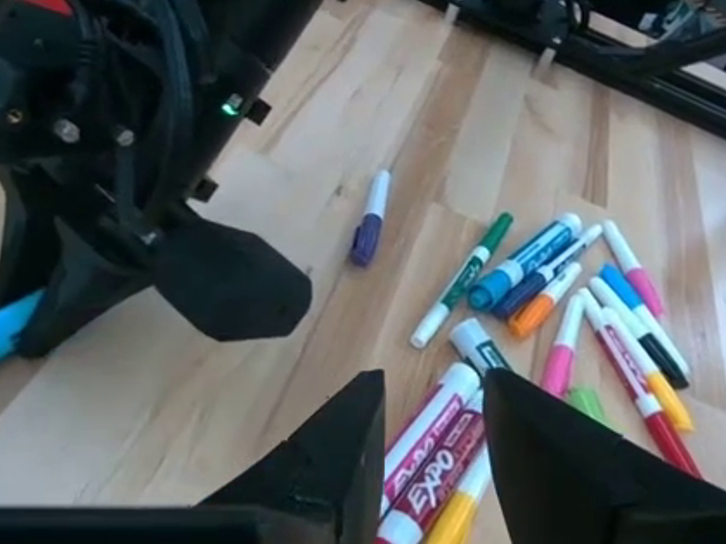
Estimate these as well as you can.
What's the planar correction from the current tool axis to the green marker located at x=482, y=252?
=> 0.048 m right / 0.038 m down
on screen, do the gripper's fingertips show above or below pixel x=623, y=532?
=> above
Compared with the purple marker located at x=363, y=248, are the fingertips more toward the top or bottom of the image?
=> bottom
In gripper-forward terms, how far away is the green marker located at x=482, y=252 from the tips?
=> 0.248 m
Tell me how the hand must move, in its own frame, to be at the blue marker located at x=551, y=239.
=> 0.097 m right / 0.034 m down / 0.268 m forward
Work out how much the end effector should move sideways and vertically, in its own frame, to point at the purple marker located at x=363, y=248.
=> 0.026 m left / 0.029 m down
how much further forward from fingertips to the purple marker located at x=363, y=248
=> 0.223 m
